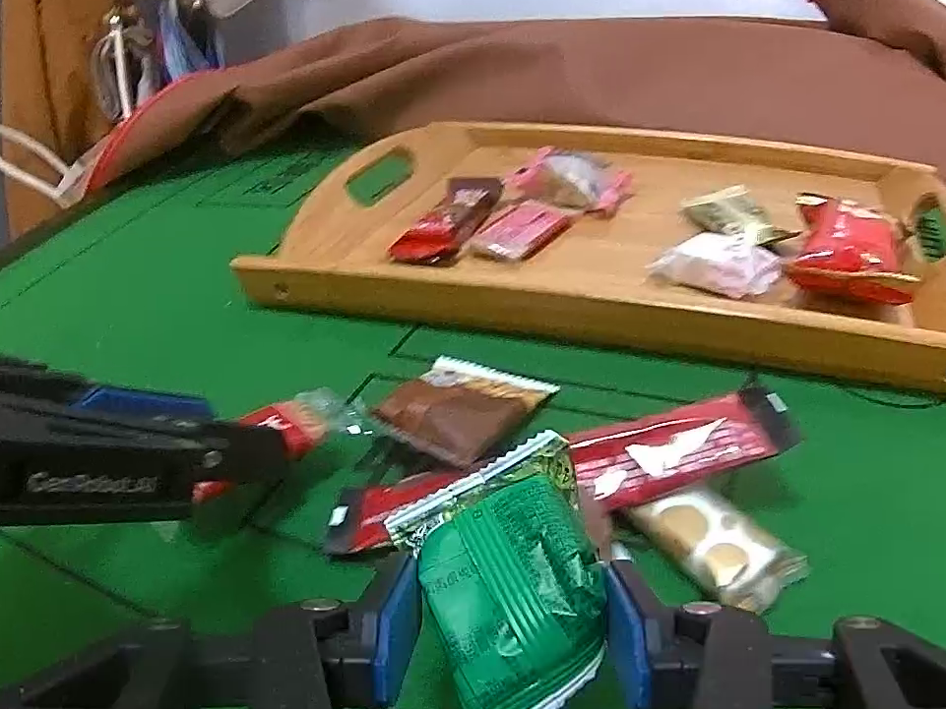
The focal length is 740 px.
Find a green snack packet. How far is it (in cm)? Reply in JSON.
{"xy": [511, 579], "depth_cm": 13.3}
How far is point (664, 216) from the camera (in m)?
0.41
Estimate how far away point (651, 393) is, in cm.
29.2
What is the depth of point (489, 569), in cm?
13.3
